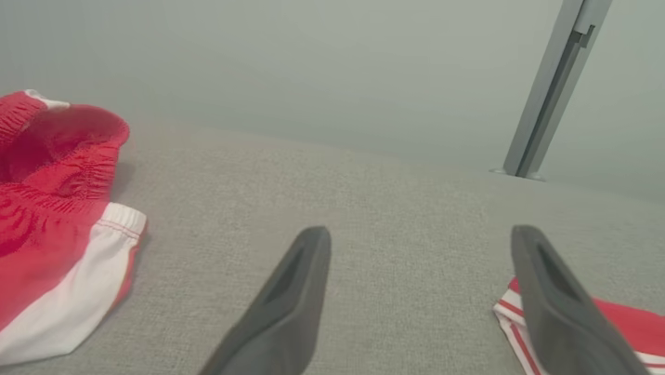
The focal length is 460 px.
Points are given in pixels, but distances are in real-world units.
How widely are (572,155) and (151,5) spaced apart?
68.8 cm

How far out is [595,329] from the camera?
2.68 inches

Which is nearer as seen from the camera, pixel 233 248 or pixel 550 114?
pixel 233 248

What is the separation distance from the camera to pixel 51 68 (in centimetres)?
74.8

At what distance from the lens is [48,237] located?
275 mm

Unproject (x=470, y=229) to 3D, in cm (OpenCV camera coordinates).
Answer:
(10.9, 3.4, 35.6)

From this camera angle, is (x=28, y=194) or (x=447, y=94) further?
(x=447, y=94)

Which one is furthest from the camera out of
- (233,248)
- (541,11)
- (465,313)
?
(541,11)

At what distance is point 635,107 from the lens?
2.201ft

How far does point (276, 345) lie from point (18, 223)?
0.26m

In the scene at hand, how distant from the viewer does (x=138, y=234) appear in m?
0.30

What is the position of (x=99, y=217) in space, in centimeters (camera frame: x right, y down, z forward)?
(-12.7, 1.6, 28.5)

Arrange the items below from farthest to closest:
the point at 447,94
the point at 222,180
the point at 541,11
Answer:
the point at 447,94 → the point at 541,11 → the point at 222,180

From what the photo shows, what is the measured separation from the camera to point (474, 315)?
0.28 metres

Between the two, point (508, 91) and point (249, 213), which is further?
point (508, 91)

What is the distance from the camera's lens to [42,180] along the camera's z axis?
0.32 m

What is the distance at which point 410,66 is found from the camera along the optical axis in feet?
2.24

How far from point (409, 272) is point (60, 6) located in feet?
2.14

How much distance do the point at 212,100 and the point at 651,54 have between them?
2.239ft

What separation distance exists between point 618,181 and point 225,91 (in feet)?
2.24

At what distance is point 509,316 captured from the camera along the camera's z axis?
0.26 meters

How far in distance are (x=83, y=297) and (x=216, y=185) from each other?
14.1cm

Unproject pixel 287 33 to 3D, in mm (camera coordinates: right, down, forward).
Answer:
(-63, -219, 679)
